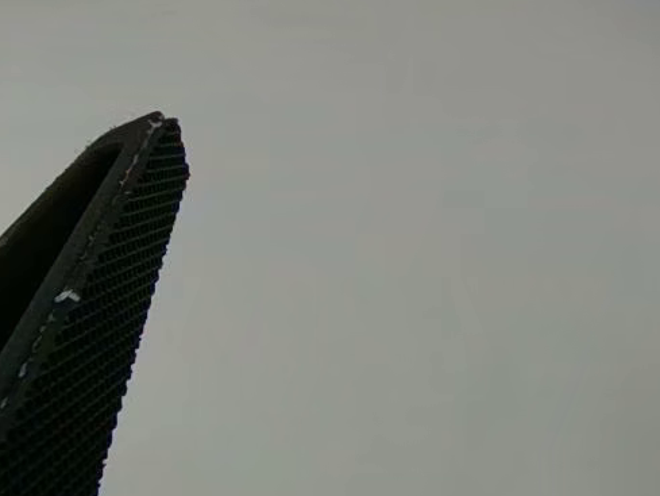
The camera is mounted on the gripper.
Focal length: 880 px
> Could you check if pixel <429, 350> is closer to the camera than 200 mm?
no
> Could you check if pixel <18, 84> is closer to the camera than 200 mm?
no
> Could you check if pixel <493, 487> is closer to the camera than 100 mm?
no
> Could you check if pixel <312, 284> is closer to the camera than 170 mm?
no
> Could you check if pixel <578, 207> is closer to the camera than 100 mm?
no
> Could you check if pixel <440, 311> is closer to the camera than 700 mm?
yes
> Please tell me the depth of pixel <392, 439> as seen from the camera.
254 mm
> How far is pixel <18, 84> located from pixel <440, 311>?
230 mm
